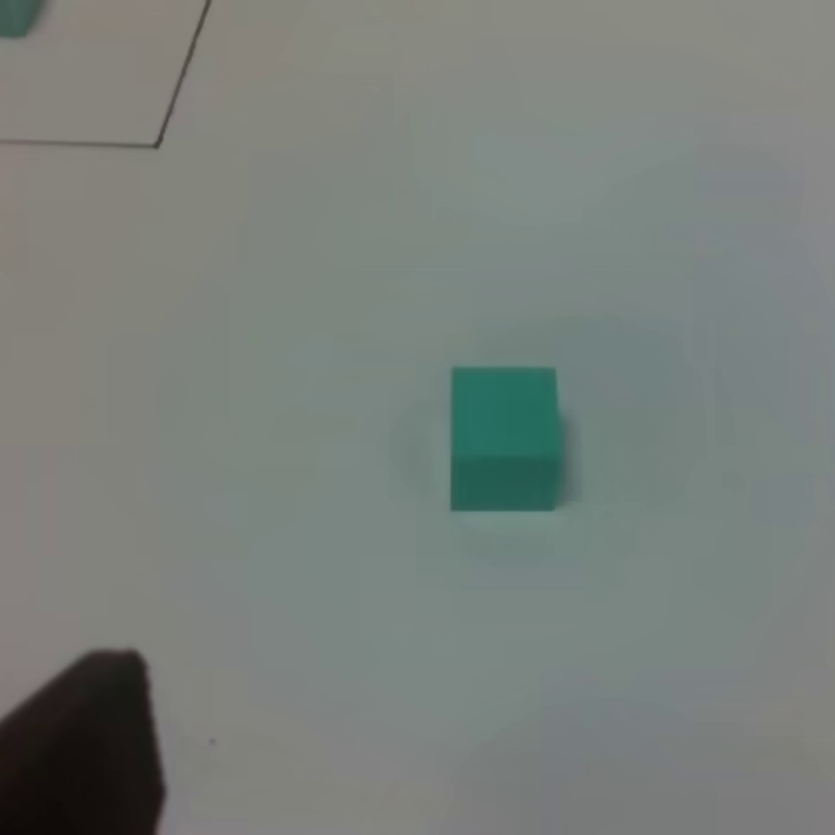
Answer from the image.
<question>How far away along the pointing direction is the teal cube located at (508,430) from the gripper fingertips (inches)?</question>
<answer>10.1 in</answer>
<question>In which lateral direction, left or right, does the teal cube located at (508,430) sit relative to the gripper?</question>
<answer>right</answer>
